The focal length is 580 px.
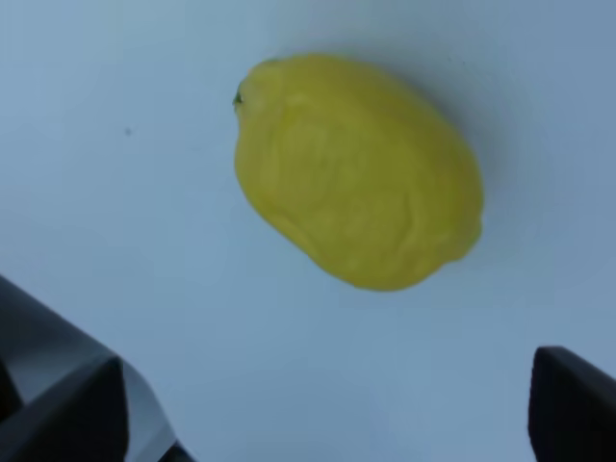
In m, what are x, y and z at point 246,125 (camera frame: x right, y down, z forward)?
(-0.021, -0.035, 0.193)

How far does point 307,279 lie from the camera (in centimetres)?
25.3

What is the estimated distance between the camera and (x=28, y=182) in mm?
241

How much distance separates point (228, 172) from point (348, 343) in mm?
94

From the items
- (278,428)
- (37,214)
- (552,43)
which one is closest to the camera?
(552,43)

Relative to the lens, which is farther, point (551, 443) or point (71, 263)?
point (71, 263)

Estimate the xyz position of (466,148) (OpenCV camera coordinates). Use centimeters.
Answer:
(5.1, -2.7, 19.3)

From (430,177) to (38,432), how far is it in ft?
0.397

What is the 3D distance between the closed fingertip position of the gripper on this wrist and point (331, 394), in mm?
163

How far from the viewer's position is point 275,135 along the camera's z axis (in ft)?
0.593

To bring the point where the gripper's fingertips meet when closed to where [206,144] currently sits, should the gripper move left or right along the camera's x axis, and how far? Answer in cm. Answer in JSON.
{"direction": "left", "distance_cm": 4.3}

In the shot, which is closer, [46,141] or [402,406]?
[46,141]

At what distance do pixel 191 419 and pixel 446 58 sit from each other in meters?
0.202

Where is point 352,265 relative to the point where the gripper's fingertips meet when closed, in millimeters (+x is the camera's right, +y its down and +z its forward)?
(11, -19, 62)

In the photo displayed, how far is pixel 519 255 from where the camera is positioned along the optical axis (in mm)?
242

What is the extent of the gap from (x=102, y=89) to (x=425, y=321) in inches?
6.43

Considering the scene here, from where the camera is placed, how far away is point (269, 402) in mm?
281

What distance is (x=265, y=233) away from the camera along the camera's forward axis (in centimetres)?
24.5

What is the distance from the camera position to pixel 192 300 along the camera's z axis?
0.260 metres

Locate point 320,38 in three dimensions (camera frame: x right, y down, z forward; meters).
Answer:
(0.004, -0.070, 0.214)

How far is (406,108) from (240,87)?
0.063m

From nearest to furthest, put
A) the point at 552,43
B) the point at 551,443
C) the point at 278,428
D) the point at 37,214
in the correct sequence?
the point at 551,443 < the point at 552,43 < the point at 37,214 < the point at 278,428

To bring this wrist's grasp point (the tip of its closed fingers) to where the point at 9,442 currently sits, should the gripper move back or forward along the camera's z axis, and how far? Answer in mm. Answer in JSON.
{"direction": "back", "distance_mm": 31}

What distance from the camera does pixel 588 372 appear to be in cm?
11.0

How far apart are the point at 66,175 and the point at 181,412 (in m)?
0.125

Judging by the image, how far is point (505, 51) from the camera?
0.700ft
